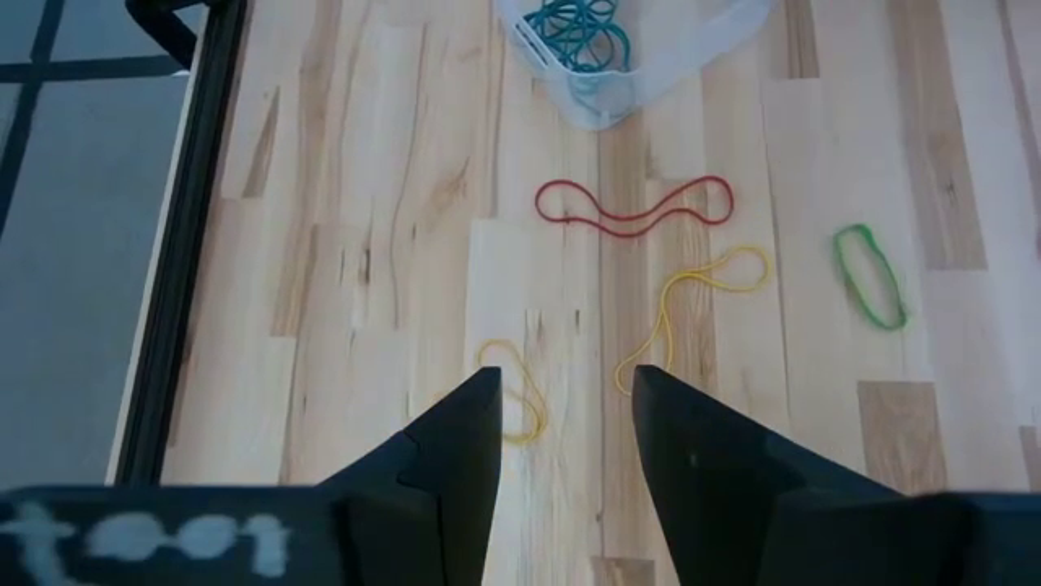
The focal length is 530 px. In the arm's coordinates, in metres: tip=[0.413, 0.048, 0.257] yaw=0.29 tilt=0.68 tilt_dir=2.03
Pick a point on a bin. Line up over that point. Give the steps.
Bin: pixel (627, 65)
Spot straight below the gripper: (593, 449)
Gap right in the image ≈ 0.040 m
Gap up in the image ≈ 0.291 m
Image right, in the arm's axes = (cos(yaw), sin(yaw)) = (cos(0.29), sin(0.29)) = (0.958, 0.286)
Image up, in the arm's axes = (-sin(yaw), cos(yaw)) = (-0.286, 0.958)
Move = gap right × image right + gap up × image up = 0.040 × (0.958, 0.286) + 0.291 × (-0.286, 0.958) = (-0.045, 0.290) m
New position = tip + move = (0.413, 0.048) + (-0.045, 0.290) = (0.368, 0.338) m
Length of the move = √((-0.045)² + 0.290²) = 0.293 m
Lined up before moving (within 0.02 m)? 0.293 ≥ 0.02, so no
